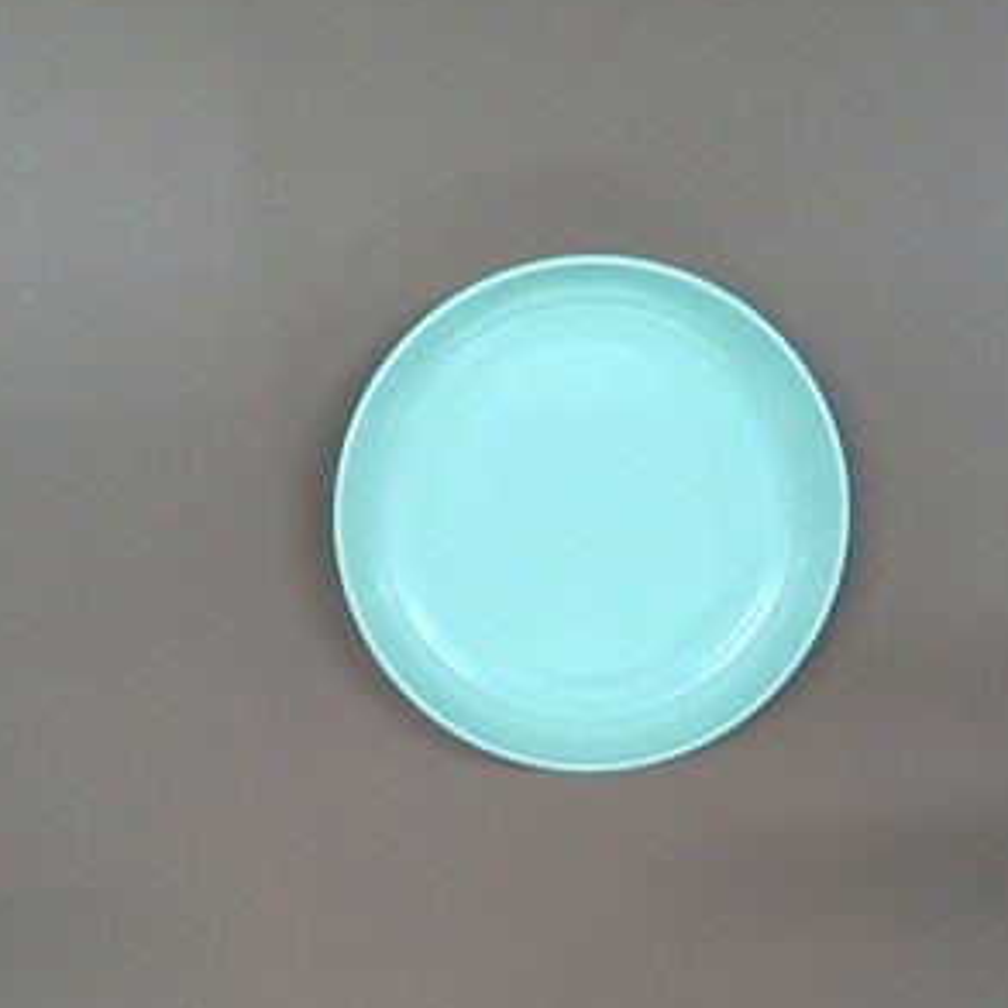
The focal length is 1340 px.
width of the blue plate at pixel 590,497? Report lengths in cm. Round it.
~20 cm
